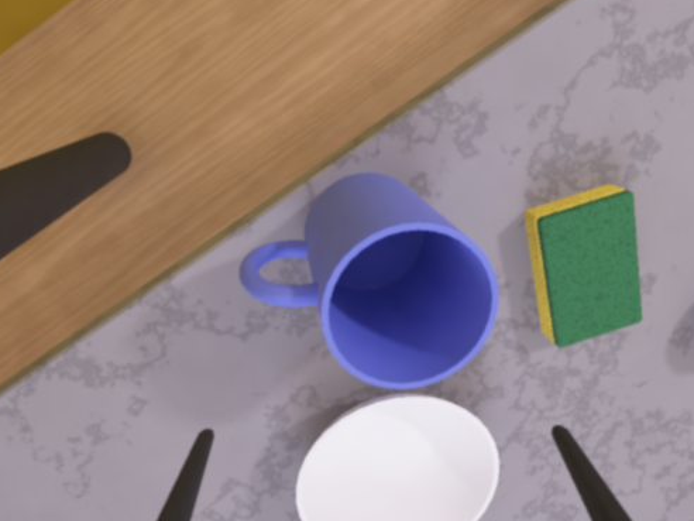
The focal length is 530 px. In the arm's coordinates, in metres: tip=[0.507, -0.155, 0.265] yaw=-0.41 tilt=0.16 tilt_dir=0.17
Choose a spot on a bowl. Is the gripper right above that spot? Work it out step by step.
Bowl: at (397, 479)
Going straight down, the gripper lands at: (316, 222)
Offset right in the picture ≈ 0.057 m
Offset up in the picture ≈ -0.205 m
Picture right, in the arm's axes = (cos(yaw), sin(yaw)) = (cos(-0.41), sin(-0.41)) = (0.917, -0.399)
Picture up, in the arm's axes = (-sin(yaw), cos(yaw)) = (0.399, 0.917)
Move = offset right × picture right + offset up × picture up = 0.057 × (0.917, -0.399) + (-0.205) × (0.399, 0.917) = (-0.030, -0.211) m
New position = tip + move = (0.507, -0.155) + (-0.030, -0.211) = (0.477, -0.366) m
Distance to move = √((-0.030)² + (-0.211)²) = 0.213 m
Lined up (within 0.02 m)? 0.213 ≥ 0.02, so no
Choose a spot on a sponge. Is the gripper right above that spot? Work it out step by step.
Sponge: at (586, 264)
Going straight down, the gripper lands at: (316, 222)
Offset right in the picture ≈ 0.171 m
Offset up in the picture ≈ -0.030 m
Picture right, in the arm's axes = (cos(yaw), sin(yaw)) = (cos(-0.41), sin(-0.41)) = (0.917, -0.399)
Picture up, in the arm's axes = (-sin(yaw), cos(yaw)) = (0.399, 0.917)
Move = offset right × picture right + offset up × picture up = 0.171 × (0.917, -0.399) + (-0.030) × (0.399, 0.917) = (0.145, -0.096) m
New position = tip + move = (0.507, -0.155) + (0.145, -0.096) = (0.652, -0.251) m
Distance to move = √(0.145² + (-0.096)²) = 0.174 m
Lined up (within 0.02 m)? 0.174 ≥ 0.02, so no
